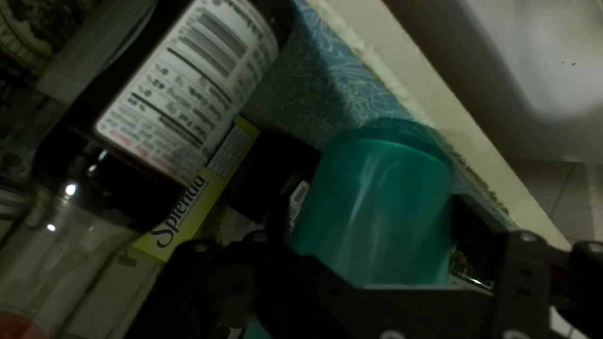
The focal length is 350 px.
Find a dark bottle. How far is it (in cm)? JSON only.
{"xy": [189, 89], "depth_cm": 10.6}
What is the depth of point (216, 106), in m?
0.113
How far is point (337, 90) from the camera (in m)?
0.171
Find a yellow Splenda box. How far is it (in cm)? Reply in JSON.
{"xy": [189, 212], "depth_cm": 32.4}
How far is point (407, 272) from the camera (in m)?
0.132
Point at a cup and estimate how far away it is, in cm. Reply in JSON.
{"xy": [376, 212], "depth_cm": 13.5}
